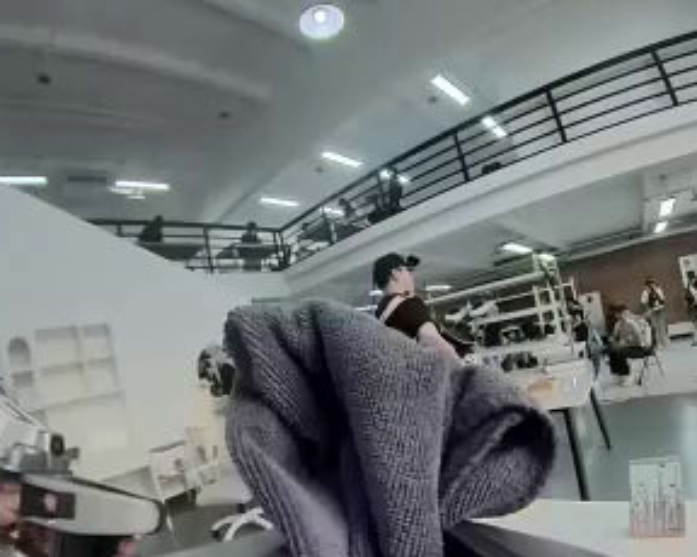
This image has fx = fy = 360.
Work out how far point x=565, y=161 is from the camera's viewpoint.
[A] 1.90 m
[B] 6.00 m
[C] 3.37 m
[D] 10.67 m
Answer: C
From the camera, how far is point x=628, y=354?
[A] 4.30 m
[B] 7.41 m
[C] 12.78 m
[D] 22.04 m
Answer: A
How far off is point x=586, y=100 from whoever took this picture?
[A] 2.22 m
[B] 3.39 m
[C] 5.15 m
Answer: B
Could you work out the distance between point x=591, y=54 and point x=458, y=311?
[A] 3.51 m
[B] 5.61 m
Answer: A
Which of point x=269, y=555 or point x=458, y=311 is the shorter distance from the camera?
[A] point x=458, y=311
[B] point x=269, y=555
Answer: B
Please identify which of point x=591, y=54 and point x=274, y=25 is nearest the camera.
[A] point x=591, y=54
[B] point x=274, y=25
Answer: A
what's the real distance point x=269, y=555 to point x=274, y=25
[A] 2.21 m
[B] 5.31 m
[C] 3.43 m
Answer: B
